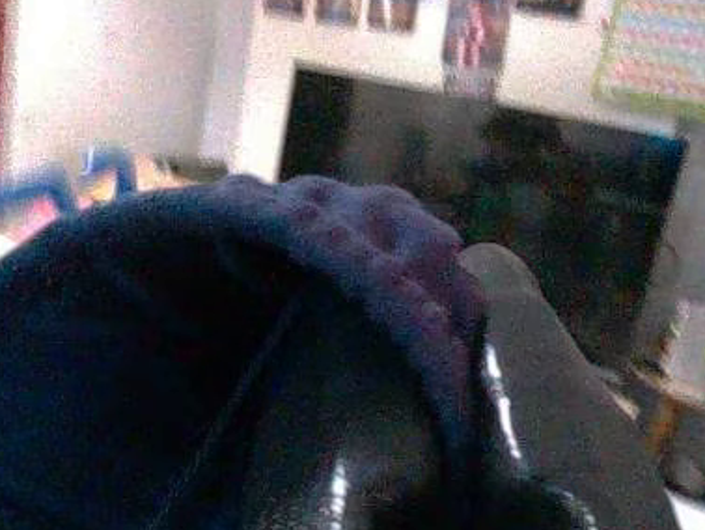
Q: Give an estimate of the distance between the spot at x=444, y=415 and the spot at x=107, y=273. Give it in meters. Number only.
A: 0.036
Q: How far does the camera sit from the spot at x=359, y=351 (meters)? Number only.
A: 0.063
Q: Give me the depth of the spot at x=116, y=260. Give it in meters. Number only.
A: 0.073
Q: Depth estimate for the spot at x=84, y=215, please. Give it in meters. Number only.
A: 0.072
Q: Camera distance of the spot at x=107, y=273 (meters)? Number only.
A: 0.075
